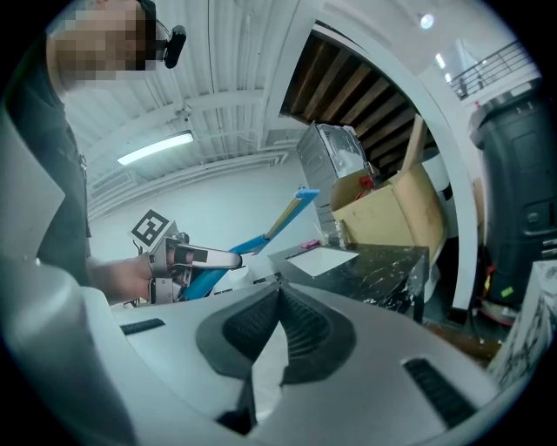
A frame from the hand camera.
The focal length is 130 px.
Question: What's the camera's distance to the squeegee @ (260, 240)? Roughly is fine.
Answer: The camera is 23 centimetres from the squeegee @ (260, 240).

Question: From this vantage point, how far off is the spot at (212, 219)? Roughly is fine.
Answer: Looks like 253 centimetres.

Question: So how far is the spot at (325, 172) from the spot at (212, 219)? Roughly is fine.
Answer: Straight line: 230 centimetres.

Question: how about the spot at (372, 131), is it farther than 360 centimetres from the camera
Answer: no

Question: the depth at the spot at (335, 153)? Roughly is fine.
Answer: About 111 centimetres from the camera.

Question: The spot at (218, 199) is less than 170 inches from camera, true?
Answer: yes

